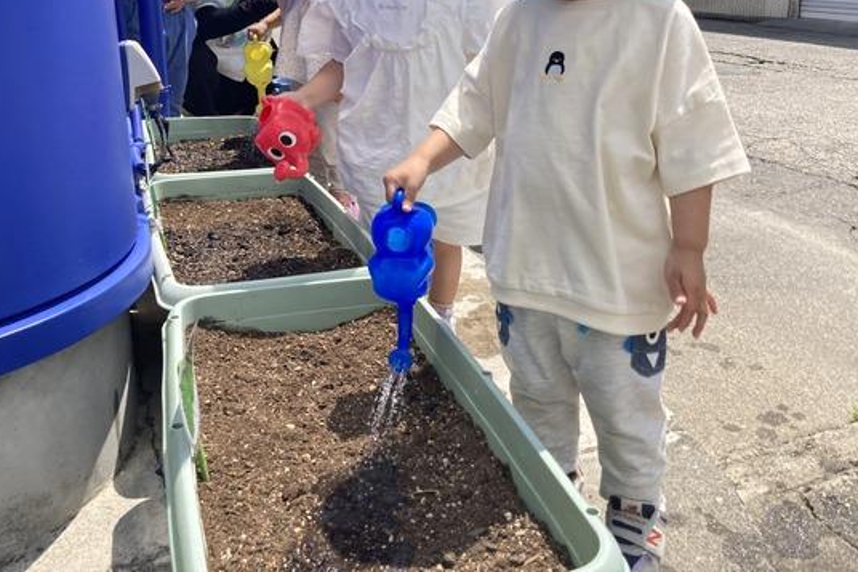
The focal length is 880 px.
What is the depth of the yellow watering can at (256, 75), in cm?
329.7
